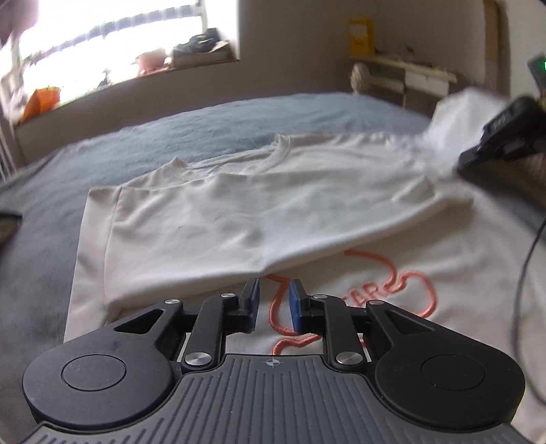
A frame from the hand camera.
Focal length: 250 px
Question: Depth to the orange printed design located at (405, 293), please. Report lengths in centimetres.
Answer: 17.0

Question: Now determine: the spot at (429, 347) or the spot at (263, 190), which is farther from the camera?
Answer: spot at (263, 190)

Question: Could you estimate how far the grey-blue cover located at (212, 126) is from the camera (centimetres)?
Answer: 52.0

Question: Report the point-to-point distance between the spot at (273, 136) and the spot at (408, 162). Report lengths in centimetres.
Answer: 24.0

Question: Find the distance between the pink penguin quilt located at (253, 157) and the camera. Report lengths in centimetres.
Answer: No pink penguin quilt visible.

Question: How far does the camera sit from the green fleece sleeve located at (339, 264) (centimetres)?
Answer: Green fleece sleeve not found.

